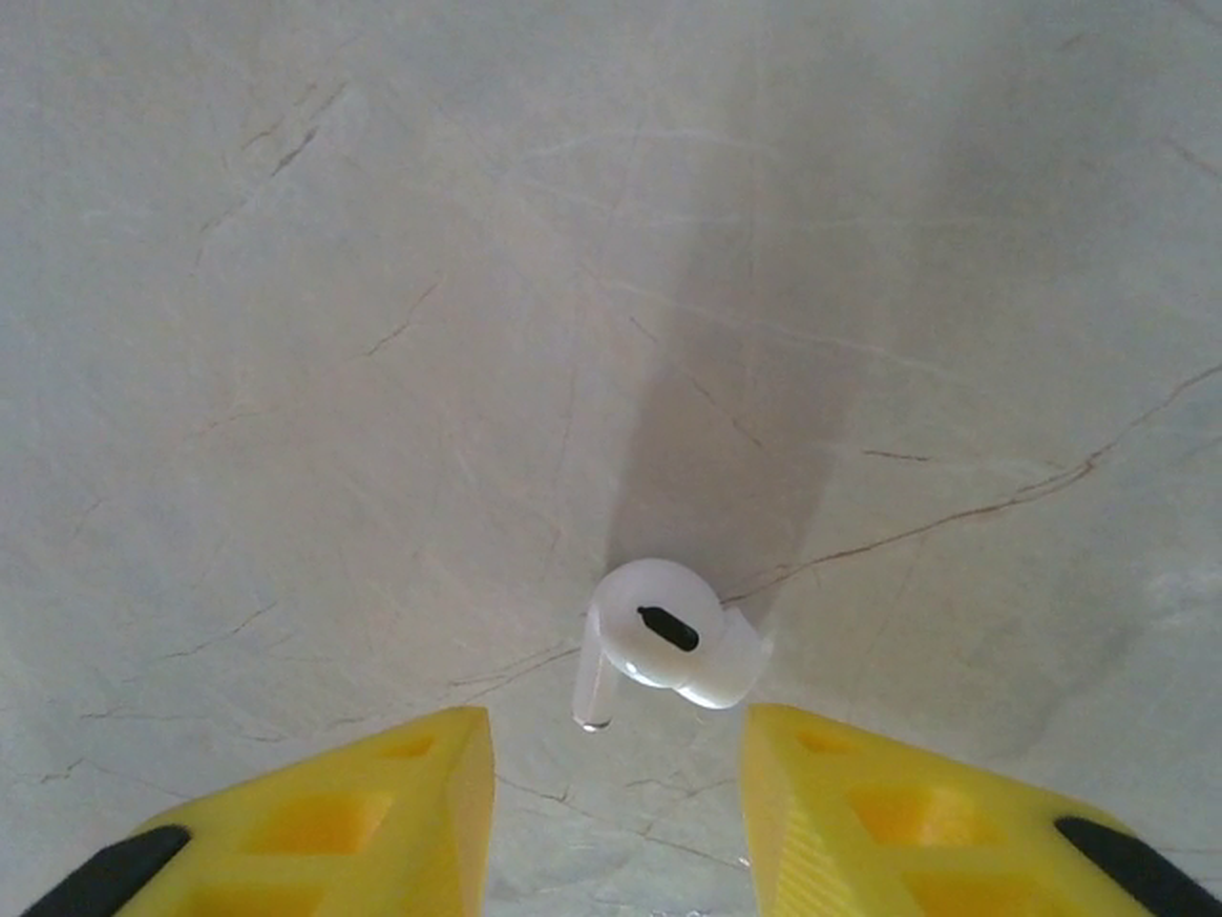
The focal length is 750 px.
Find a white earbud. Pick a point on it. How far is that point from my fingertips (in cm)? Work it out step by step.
Where the fingertips would meet: pixel (614, 744), depth ≈ 9.3 cm
White earbud: pixel (659, 629), depth ≈ 9.3 cm
Ahead = object depth - fingertip depth = 9.3 - 9.3 = 0.0 cm
Right of the fingertips ≈ 0.6 cm
Down from the fingertips ≈ -1.4 cm
Total distance = sqrt(ahead^2 + right^2 + down^2) = sqrt(0.0^2 + 0.6^2 + (-1.4)^2) = 1.5 cm
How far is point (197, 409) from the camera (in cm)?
12.6
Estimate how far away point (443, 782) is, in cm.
7.1
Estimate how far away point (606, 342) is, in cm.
9.3
